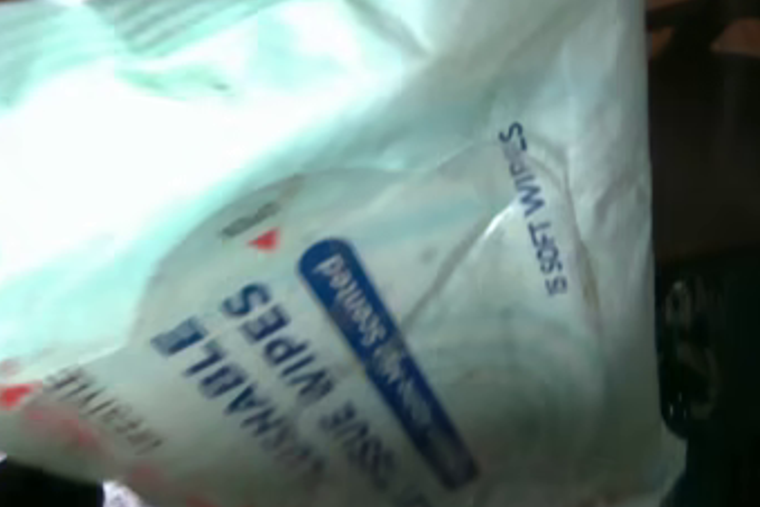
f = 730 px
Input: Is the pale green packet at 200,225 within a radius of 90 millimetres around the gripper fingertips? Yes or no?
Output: Yes
